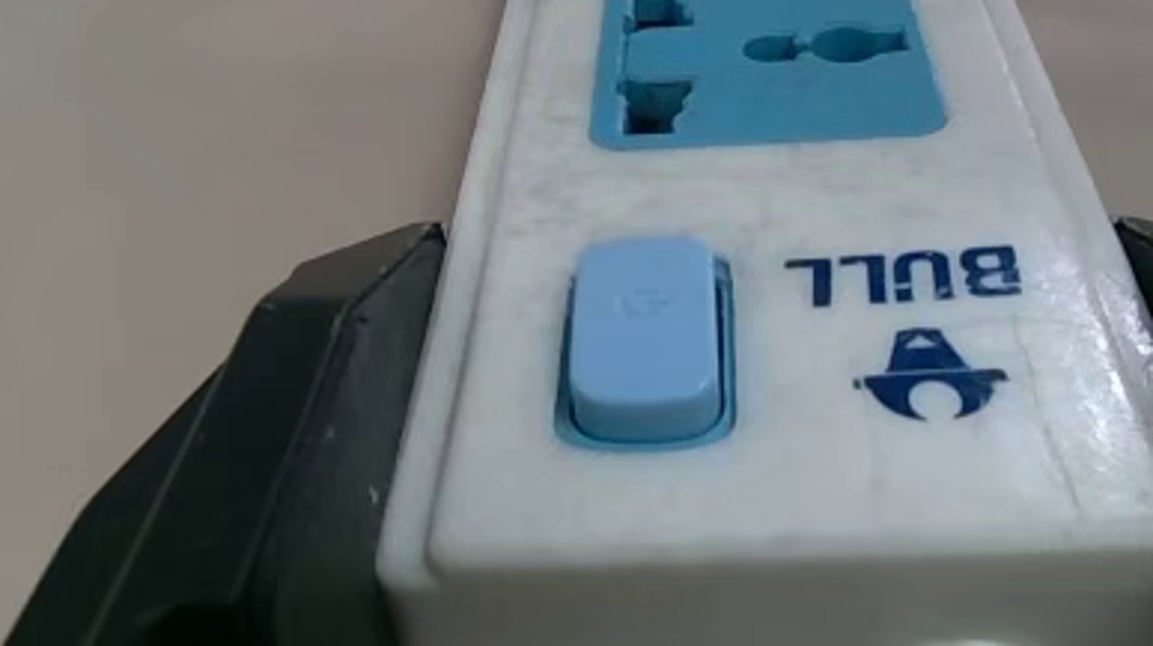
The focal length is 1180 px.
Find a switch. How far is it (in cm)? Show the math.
Pixel: (648, 296)
Endpoints: (570, 342), (722, 342)
Apparent span = 722 − 570 = 152 px
Real span ≈ 1.1 cm
Depth = focal length × real span ÷ apparent span = 1180 × 1.1 ÷ 152 = 8.5 cm
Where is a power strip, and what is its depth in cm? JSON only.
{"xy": [808, 480], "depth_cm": 7.7}
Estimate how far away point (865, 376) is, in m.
0.084
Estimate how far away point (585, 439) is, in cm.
8.1
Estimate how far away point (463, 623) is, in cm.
7.7
